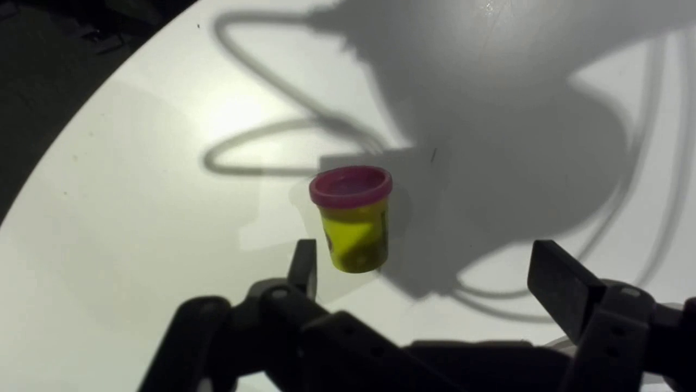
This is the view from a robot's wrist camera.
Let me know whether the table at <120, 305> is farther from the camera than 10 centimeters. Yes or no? Yes
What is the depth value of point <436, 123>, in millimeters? ~260 millimeters
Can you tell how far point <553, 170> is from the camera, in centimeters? ~27.3 centimeters
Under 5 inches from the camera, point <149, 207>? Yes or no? No
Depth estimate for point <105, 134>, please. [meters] ~0.252 meters
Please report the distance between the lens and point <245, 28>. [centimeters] ~24.0 centimeters
